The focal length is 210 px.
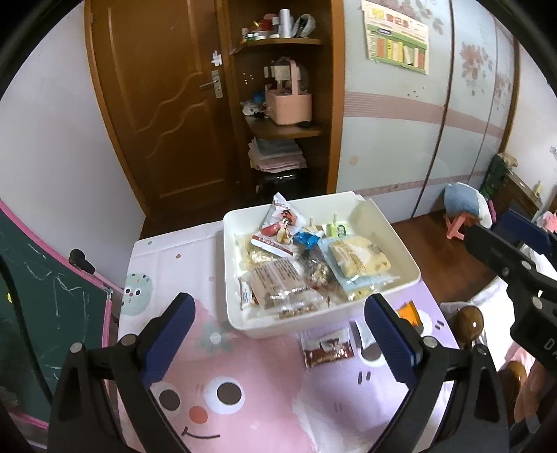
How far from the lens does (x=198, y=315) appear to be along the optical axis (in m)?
0.36

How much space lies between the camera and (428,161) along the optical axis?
1039 mm

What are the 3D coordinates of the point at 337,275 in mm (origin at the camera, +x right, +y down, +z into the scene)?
(102, 67, 351)

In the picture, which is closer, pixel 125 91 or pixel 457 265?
pixel 125 91

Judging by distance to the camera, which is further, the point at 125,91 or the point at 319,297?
the point at 125,91

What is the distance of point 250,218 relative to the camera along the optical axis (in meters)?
0.44

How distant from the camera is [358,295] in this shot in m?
0.34

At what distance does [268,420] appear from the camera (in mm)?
234

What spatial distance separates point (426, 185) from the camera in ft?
3.91

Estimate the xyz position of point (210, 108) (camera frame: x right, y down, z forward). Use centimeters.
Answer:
(-41.7, -80.1, 112.8)

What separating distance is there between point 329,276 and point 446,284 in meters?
1.22

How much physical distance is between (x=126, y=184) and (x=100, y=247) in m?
0.59

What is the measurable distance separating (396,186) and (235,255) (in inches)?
43.81

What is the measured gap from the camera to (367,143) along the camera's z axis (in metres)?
0.87

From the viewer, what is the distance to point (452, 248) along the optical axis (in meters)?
1.21

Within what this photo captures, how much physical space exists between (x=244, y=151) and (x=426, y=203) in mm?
1412

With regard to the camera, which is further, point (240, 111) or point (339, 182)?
point (240, 111)

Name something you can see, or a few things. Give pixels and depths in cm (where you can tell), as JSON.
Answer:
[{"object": "white bin", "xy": [400, 251], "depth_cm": 34.0}, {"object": "red-and-white bag", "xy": [279, 230], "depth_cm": 39.5}, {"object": "tablecloth", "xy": [244, 401], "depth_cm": 25.7}, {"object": "clear wrapper", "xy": [359, 261]}, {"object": "dark chalkboard", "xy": [35, 279]}, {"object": "small blue candy", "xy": [306, 240], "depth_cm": 41.9}]
